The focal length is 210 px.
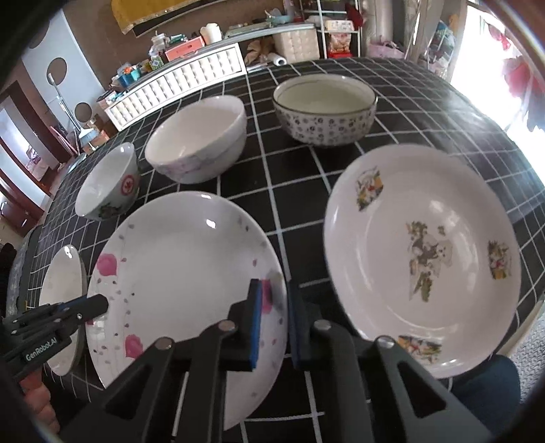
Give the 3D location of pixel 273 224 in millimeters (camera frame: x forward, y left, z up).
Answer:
(167, 0, 6)

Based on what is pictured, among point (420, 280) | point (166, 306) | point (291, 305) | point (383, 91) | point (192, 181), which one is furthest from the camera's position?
point (383, 91)

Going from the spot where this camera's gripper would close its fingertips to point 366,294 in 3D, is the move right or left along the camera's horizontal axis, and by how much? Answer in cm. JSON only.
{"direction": "right", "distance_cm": 5.7}

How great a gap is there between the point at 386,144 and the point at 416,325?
181 millimetres

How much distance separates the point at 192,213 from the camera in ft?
0.517

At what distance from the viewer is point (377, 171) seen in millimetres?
145

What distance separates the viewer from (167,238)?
16.8cm

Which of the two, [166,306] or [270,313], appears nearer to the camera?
[270,313]

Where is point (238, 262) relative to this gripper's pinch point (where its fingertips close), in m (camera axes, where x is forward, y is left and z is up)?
(0.015, 0.025, 0.015)

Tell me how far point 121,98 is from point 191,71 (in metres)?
0.587

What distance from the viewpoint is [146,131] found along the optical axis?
0.329 meters

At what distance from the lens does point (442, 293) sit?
0.355ft

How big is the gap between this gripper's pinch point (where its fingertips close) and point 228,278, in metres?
0.037

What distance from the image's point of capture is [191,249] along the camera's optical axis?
0.161 m

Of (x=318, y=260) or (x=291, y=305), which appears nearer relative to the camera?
(x=291, y=305)

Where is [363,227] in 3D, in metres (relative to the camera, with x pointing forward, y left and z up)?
(0.142, -0.066, 0.003)

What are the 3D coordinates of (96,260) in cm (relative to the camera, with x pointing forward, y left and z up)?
(19.4, 22.5, -3.6)

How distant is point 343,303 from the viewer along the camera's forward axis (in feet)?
0.323

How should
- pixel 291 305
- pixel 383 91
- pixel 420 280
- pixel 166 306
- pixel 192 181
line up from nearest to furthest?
pixel 291 305 < pixel 420 280 < pixel 166 306 < pixel 192 181 < pixel 383 91

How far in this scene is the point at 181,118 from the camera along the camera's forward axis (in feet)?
0.660

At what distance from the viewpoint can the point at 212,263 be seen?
15.3cm

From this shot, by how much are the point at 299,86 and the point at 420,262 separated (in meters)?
0.211

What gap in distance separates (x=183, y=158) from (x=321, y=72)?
0.336m

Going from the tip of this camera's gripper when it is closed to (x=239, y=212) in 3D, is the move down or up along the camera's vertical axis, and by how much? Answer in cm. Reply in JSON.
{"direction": "up", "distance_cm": 4.9}

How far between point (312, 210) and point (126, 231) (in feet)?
0.556

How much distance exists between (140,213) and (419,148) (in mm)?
252

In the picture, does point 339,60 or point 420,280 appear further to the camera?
point 339,60
